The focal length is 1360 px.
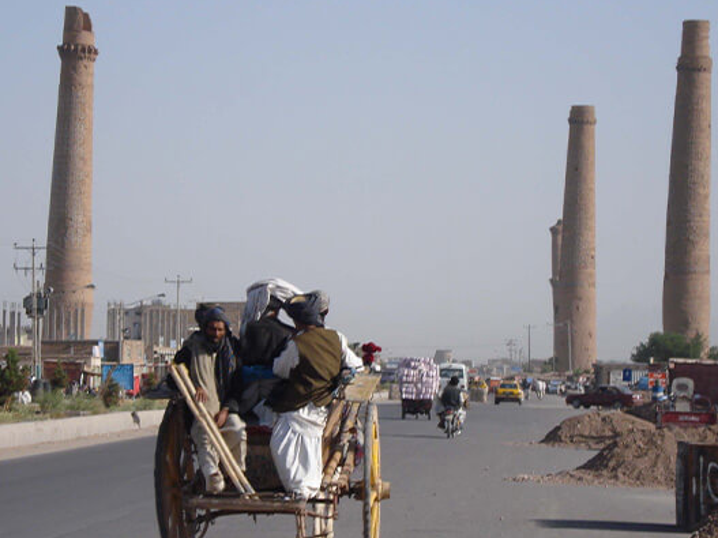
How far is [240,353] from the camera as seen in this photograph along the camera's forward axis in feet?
29.6

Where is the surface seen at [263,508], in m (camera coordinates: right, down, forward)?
(-0.59, 1.48, 8.41)

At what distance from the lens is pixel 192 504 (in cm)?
843

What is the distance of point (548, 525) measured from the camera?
44.7 feet

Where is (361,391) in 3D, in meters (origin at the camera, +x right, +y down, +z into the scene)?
(0.02, 0.85, 9.44)

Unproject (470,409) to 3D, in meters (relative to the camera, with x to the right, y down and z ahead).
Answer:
(5.34, 6.71, 65.09)

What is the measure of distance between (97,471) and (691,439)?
9018mm

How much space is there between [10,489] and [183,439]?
9.15 metres

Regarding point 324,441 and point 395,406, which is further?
point 395,406

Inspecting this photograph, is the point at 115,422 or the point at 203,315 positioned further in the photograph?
the point at 115,422

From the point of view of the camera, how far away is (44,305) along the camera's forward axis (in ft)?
210

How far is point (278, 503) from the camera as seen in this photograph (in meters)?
8.37

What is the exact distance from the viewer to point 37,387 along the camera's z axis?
2025 inches

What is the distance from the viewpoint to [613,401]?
66.4 m

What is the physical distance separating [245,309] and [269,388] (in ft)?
2.83

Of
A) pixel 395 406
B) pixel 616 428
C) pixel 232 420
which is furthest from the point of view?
pixel 395 406

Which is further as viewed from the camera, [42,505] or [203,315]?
[42,505]

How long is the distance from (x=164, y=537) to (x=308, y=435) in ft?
3.68

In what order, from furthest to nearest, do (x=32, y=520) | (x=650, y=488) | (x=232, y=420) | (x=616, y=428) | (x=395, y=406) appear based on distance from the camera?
(x=395, y=406) → (x=616, y=428) → (x=650, y=488) → (x=32, y=520) → (x=232, y=420)

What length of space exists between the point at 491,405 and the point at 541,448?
151 feet

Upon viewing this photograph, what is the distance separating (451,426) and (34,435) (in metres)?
10.6

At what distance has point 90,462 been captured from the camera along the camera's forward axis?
2322 centimetres

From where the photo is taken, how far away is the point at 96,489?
1733cm
